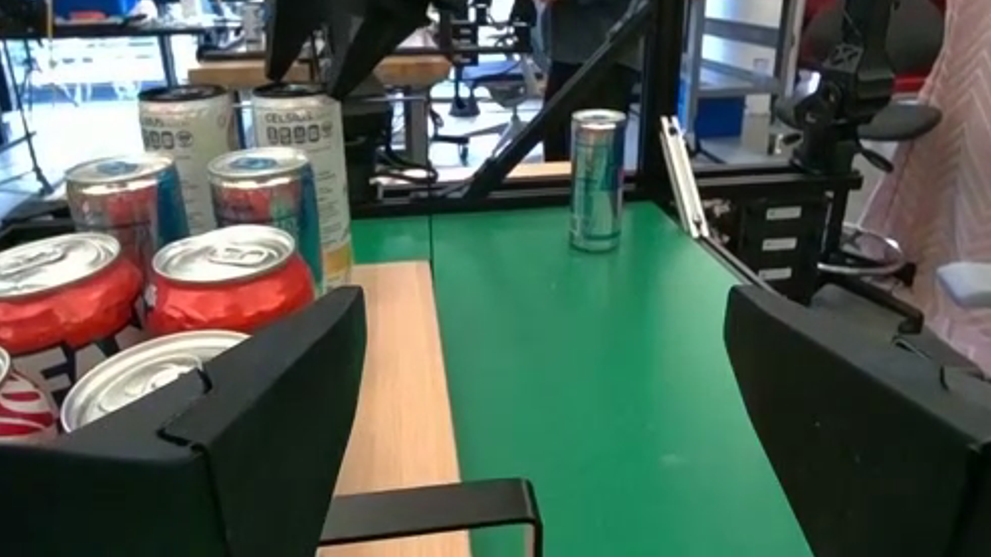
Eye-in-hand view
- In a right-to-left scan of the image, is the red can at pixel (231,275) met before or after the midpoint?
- after
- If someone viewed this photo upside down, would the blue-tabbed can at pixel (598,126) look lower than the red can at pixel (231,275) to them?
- yes
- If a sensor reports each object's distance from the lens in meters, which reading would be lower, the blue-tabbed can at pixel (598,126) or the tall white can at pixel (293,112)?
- the tall white can
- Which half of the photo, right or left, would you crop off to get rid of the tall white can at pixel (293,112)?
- left
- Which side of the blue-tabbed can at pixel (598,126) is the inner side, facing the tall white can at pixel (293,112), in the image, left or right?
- left
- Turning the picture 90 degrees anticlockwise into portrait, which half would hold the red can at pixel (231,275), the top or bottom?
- bottom
